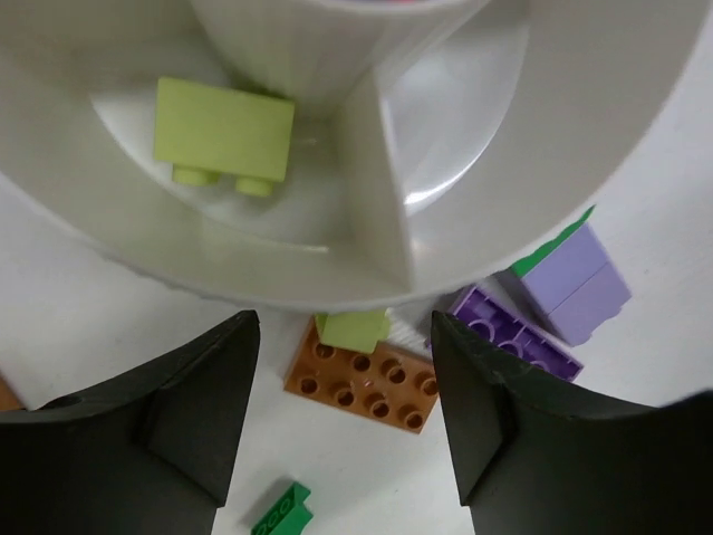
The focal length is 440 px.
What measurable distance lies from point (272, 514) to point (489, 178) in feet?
0.55

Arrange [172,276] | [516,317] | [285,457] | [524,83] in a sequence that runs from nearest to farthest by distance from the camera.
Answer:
1. [172,276]
2. [524,83]
3. [516,317]
4. [285,457]

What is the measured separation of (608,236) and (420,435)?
0.405ft

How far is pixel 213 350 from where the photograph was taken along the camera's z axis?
10.8 cm

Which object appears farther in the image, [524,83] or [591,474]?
[524,83]

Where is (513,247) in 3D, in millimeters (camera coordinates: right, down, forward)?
(31, -4, 87)

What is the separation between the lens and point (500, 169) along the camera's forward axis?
0.13 metres

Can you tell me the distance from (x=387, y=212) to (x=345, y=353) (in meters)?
0.10

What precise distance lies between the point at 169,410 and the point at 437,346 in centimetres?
8.5

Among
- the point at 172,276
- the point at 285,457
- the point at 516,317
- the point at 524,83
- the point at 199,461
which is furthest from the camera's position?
the point at 285,457

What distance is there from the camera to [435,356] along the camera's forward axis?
0.15 meters

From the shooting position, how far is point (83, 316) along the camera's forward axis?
0.16m

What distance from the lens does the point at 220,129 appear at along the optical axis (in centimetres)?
10.4

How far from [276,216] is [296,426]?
0.09 meters

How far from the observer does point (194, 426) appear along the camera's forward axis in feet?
0.31

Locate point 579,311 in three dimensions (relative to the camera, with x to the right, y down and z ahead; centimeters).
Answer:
(8.4, 1.6, 16.3)

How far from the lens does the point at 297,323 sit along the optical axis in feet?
0.58

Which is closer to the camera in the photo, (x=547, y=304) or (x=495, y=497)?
(x=495, y=497)

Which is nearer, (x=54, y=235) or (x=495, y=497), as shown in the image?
(x=495, y=497)

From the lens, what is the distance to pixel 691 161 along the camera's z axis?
193mm

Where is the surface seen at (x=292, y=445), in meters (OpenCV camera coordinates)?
(-0.028, 0.077, 0.189)

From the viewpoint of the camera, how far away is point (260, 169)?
0.11m

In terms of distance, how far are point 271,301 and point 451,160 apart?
0.10 m
